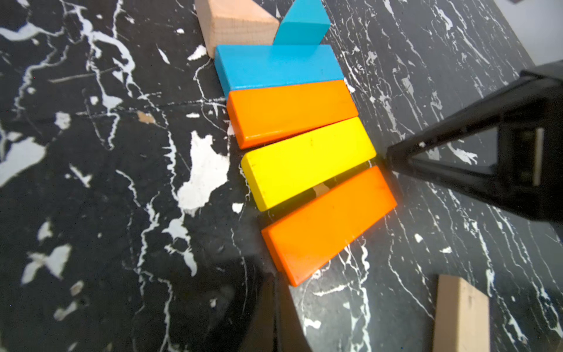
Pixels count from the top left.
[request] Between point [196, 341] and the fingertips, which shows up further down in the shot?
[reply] point [196, 341]
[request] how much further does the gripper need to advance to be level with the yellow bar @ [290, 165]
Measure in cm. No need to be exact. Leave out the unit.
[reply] 4
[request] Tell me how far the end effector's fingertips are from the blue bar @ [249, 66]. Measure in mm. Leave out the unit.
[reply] 114
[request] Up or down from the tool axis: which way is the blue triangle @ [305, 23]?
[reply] up
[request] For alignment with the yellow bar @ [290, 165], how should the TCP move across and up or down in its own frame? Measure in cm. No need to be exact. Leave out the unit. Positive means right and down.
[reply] 1, -4
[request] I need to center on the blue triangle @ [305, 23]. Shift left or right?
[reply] right
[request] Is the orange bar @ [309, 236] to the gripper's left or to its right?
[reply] right
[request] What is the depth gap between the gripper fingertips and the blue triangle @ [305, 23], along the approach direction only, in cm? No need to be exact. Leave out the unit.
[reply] 9
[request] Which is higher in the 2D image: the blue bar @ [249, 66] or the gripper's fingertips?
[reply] the blue bar @ [249, 66]
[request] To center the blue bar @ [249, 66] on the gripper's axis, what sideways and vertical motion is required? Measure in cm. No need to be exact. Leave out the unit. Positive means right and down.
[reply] -2, -9
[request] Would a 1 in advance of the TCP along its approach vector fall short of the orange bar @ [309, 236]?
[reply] no
